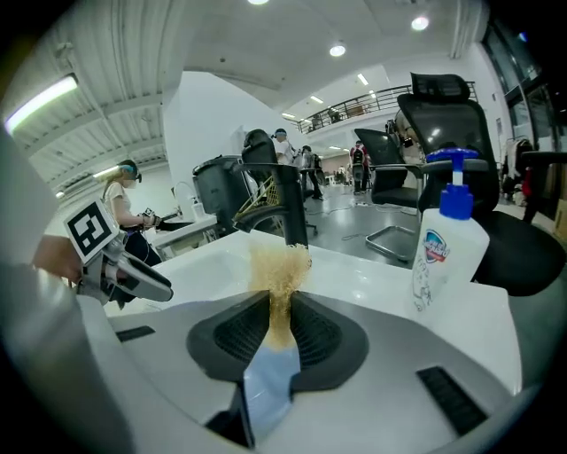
What's the depth to the sponge seen at (278, 266), in inches? Write numbers in words.
four inches
Find the distance between the surface at (354, 246) and the camera. Measure in inches. Write numbers in words.
forty-two inches
Could you check which is nearer to the camera, the surface at (352, 208) or the surface at (362, 199)?
the surface at (352, 208)
Could you estimate how far the surface at (376, 196) is from the camera, in inches? Write numbers in words.
thirty-three inches
Judging from the image, how far is the sponge seen at (278, 266) from the surface at (354, 246), in inches? Write numbers in words.
forty-five inches
What depth does the camera see the surface at (176, 133) at, in inches? Write numbers in words.
forty-eight inches
Compute the depth difference, the surface at (184, 230) minus the surface at (351, 261). Measure in inches. Write numbers in words.
twenty-two inches
